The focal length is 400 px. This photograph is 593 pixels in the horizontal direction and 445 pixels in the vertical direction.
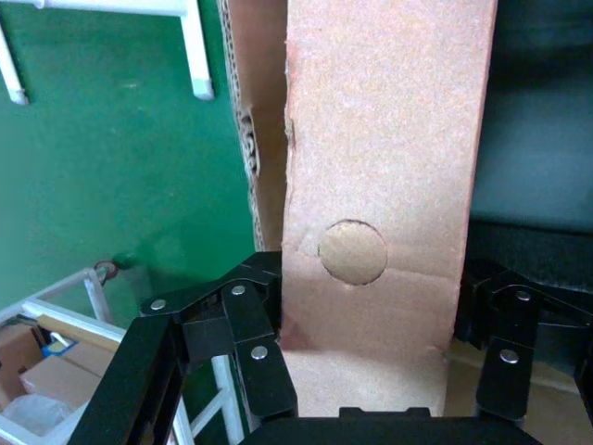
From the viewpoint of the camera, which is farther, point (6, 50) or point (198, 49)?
point (6, 50)

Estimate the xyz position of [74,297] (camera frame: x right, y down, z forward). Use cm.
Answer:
(-113.3, 38.4, 215.4)

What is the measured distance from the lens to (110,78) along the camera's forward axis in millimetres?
1458

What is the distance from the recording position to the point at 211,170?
140.4 cm

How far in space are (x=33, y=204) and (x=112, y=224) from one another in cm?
57.5

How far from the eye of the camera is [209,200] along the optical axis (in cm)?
147.4

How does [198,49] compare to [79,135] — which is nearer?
[198,49]

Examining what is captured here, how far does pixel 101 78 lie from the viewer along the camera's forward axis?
58.23 inches

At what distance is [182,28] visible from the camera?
1.197 meters

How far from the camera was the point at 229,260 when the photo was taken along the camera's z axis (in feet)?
5.133

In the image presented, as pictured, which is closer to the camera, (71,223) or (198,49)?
(198,49)

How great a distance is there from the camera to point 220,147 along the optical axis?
1340 millimetres

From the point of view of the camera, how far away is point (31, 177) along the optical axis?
79.36 inches

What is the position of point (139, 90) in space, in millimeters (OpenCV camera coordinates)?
(-528, -447, 1414)

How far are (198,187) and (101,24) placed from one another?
0.607 m

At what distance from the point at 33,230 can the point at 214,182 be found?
4.587 feet

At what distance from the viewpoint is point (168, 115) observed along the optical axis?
1.395m

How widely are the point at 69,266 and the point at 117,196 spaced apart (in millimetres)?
761

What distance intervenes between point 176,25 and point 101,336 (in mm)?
1012

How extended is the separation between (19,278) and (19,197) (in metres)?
0.737

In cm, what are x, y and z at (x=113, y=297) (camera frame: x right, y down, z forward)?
(-93.4, 38.5, 214.4)
